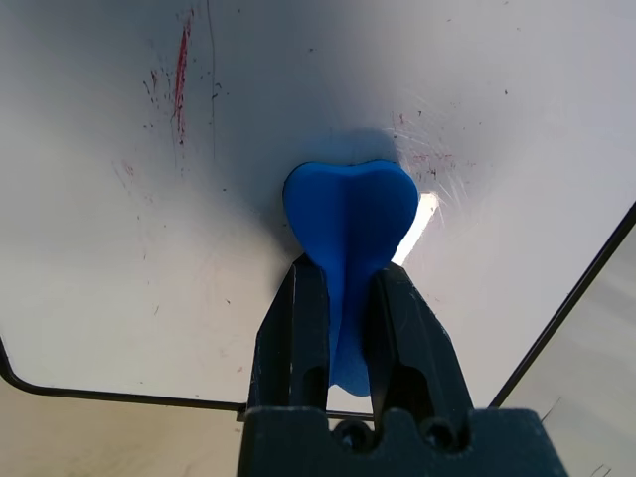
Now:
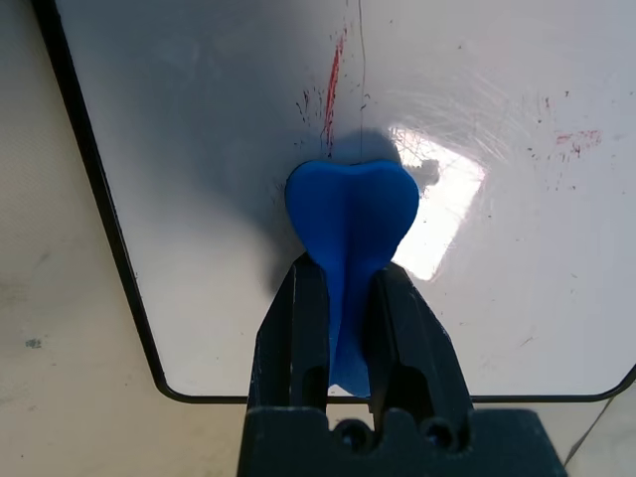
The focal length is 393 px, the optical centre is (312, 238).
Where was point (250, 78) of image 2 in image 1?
[92, 48]
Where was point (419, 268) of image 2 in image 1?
hidden
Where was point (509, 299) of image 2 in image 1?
hidden
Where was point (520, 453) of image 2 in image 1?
on the gripper
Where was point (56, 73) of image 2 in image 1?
out of view
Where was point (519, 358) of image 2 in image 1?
hidden
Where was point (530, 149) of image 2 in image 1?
hidden
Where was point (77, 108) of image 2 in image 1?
out of view
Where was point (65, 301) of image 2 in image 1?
out of view
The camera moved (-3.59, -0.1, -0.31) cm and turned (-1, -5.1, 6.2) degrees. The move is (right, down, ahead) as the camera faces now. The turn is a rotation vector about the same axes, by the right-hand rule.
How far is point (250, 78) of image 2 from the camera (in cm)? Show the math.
Match in image 1: (92, 48)
Lens distortion: small
Without the rotation = (92, 48) rotated by (1, 5.1, -6.2) degrees = (116, 71)
Shift in x = 116 - 250 = -134 px
Pixels from centre = 116 - 312 = -196 px
Depth = (focal length * move right - pixels from centre * move ahead) / shift = (393 * (-3.59) - (-196) * (-0.31)) / (-134) = (-1410.87 - 60.76) / (-134) = -1471.63 / (-134) = 11.0 cm
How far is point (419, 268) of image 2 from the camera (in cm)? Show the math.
Match in image 1: hidden, so can't triangulate
Depth by eye ~ 14.3 cm
